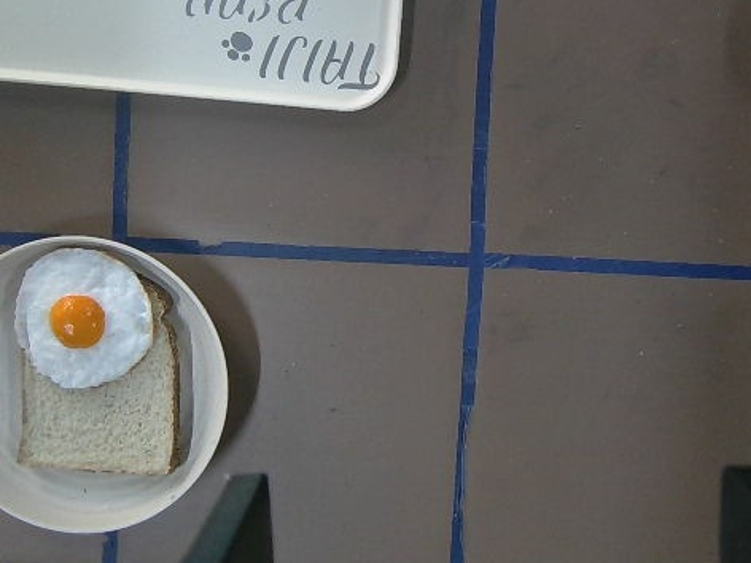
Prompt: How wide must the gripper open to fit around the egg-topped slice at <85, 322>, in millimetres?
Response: 91 millimetres.

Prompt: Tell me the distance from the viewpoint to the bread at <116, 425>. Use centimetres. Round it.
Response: 50 centimetres.

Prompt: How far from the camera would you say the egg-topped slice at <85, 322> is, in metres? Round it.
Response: 0.48 metres.

